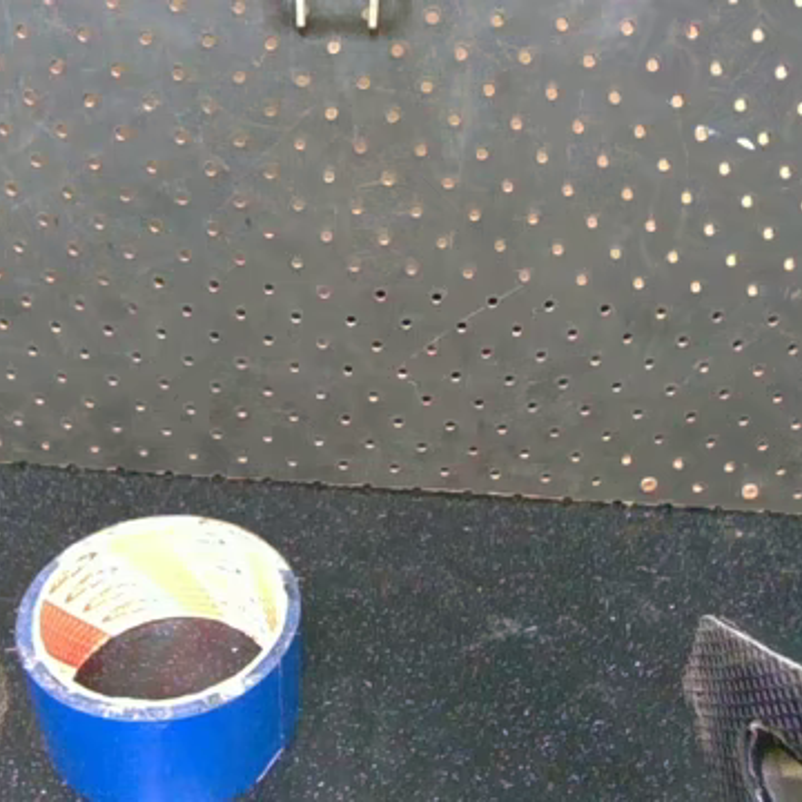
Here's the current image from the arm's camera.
Q1. Advance the TCP 10 centimetres along its approach direction: would it remain short of the pegboard located at (566, 248)?
A1. yes

Q2. Please report the left/right offset of the pegboard located at (566, 248) from the gripper. In centimetres, please. Round it. Digits only. Count left as positive.
A2. -9

Q3. How far forward is the tape roll located at (165, 582), measured from the fingertips along where the gripper points? In centimetres, please. Round it. Digits only.
A3. 15

Q4. By how much, and which way, is the tape roll located at (165, 582) off to the side of the gripper? In centimetres, please. Round it. Digits only. Count left as positive.
A4. 8

